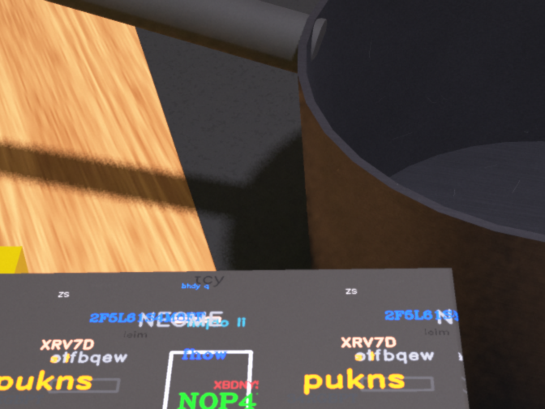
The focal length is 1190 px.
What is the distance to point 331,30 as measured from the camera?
1.486ft

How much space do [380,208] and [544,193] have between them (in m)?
0.18

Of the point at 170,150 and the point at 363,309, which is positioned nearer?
the point at 363,309

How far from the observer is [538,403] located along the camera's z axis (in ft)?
1.26

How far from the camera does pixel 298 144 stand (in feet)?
1.85

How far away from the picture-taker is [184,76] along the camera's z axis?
0.61 m

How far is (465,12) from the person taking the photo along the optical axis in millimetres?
504

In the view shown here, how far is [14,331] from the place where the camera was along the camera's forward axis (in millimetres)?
249

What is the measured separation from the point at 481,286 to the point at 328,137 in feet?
0.22

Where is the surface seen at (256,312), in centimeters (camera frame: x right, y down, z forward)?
(-0.3, 2.3, 25.0)

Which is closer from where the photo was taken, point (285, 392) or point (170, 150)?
point (285, 392)

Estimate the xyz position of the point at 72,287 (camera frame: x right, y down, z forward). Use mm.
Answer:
(-44, 18, 259)

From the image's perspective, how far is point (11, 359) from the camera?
243 mm

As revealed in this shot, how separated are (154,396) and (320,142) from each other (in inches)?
6.69

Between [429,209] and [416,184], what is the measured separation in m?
0.18

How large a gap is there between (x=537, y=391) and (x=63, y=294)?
183 mm

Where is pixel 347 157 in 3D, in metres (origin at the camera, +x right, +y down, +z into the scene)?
(0.023, -0.015, 0.372)

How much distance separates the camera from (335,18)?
45.3 centimetres

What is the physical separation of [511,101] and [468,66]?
0.03 metres

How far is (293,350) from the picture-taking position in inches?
9.52
